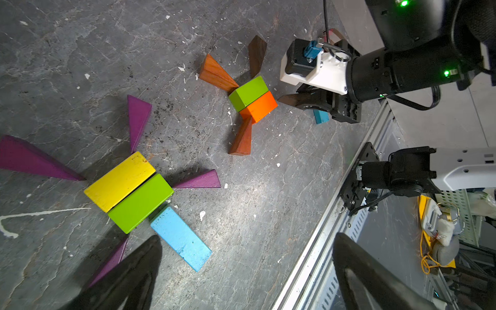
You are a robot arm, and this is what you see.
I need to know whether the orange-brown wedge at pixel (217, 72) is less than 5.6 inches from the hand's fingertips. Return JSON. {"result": false}
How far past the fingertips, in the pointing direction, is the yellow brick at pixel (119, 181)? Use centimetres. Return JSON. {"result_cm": 8.6}
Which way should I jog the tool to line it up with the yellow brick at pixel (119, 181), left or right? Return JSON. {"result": "left"}
